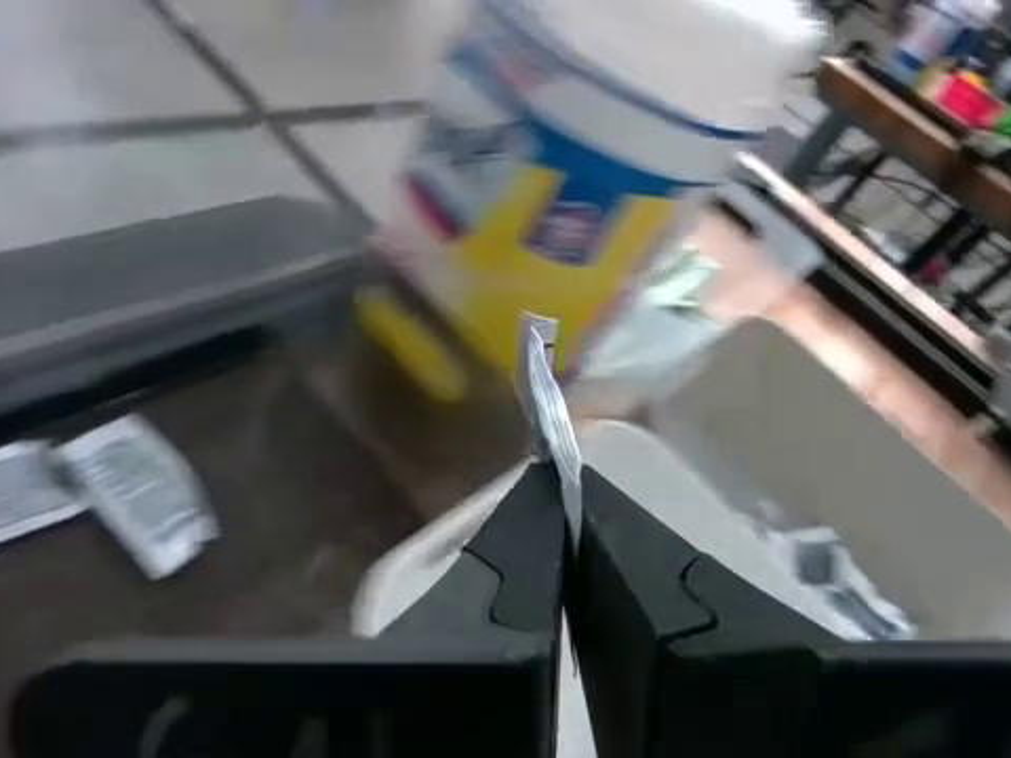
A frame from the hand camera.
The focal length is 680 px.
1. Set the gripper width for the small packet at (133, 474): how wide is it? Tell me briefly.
About 1.3in.
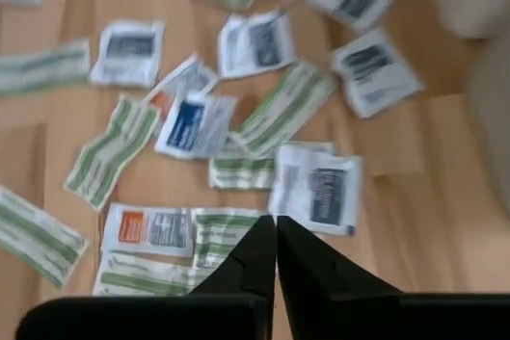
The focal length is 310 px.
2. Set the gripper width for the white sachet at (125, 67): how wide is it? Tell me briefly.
About 2.0in.
